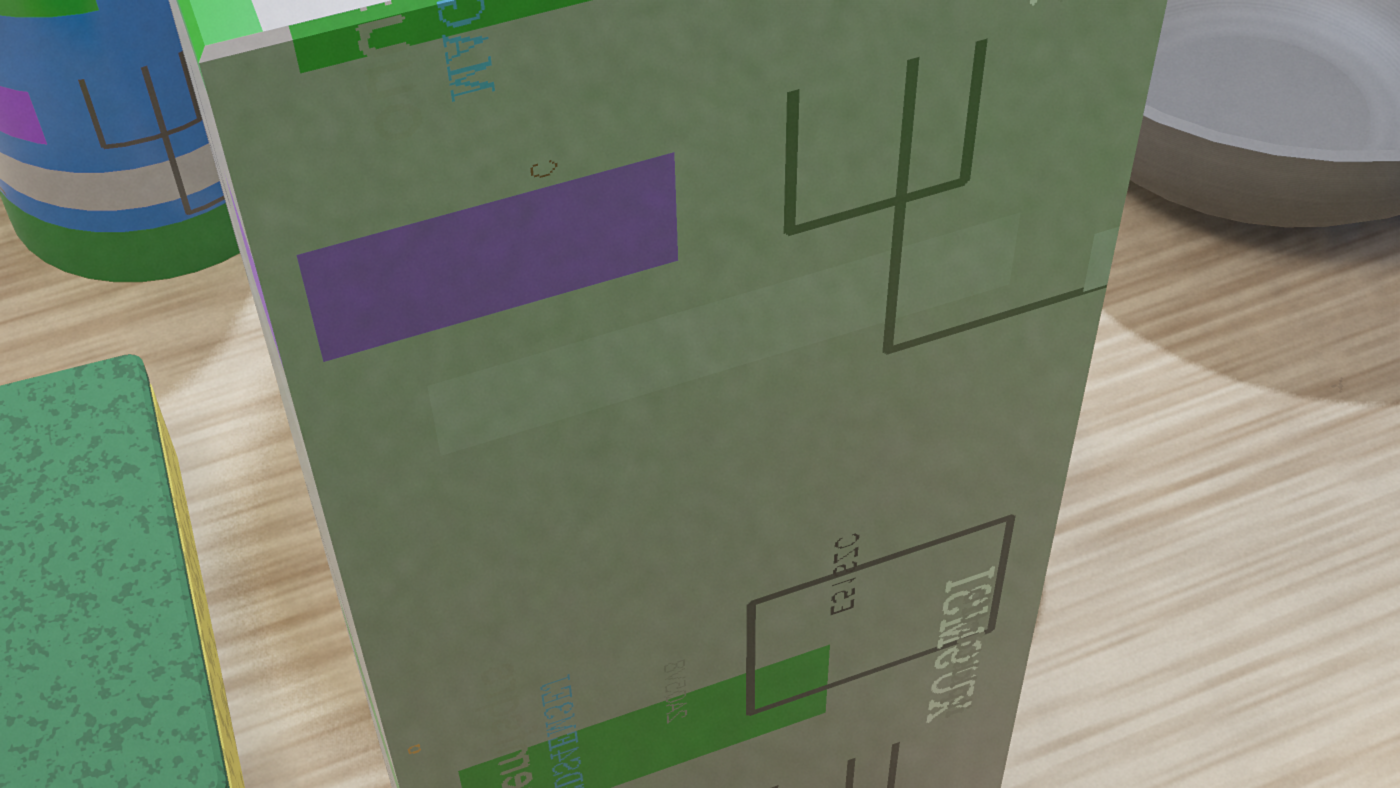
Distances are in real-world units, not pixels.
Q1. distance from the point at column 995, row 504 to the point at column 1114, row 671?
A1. 4.6 in

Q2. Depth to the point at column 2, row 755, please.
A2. 11.5 in

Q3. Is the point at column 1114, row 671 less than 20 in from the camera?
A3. Yep

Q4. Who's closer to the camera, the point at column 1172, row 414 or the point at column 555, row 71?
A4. The point at column 555, row 71

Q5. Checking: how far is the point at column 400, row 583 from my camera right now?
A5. 7.7 in

